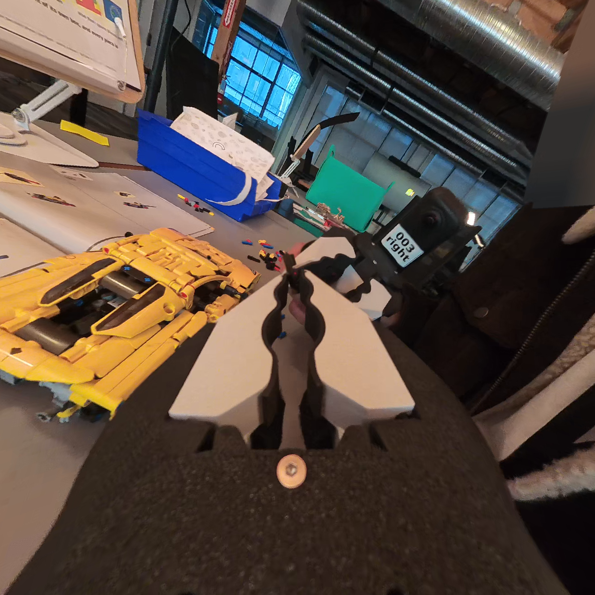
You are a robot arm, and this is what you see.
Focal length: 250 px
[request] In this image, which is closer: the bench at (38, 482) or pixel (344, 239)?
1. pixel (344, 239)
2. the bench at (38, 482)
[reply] 2
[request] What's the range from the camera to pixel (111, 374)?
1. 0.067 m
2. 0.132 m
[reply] 2
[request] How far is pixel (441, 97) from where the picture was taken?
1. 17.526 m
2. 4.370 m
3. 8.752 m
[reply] 2
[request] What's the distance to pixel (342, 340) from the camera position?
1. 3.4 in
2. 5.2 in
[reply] 1
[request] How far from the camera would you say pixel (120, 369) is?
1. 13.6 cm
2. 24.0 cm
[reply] 1
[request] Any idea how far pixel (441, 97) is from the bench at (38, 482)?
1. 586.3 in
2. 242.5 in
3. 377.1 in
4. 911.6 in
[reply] 2
